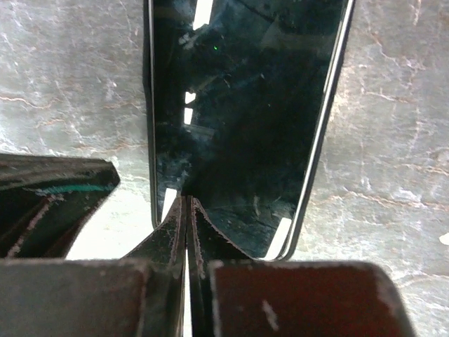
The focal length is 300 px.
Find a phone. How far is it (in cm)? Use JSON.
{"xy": [247, 57], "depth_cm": 12.3}
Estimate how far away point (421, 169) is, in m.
0.128
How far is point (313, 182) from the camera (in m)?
0.142
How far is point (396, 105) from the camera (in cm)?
12.2
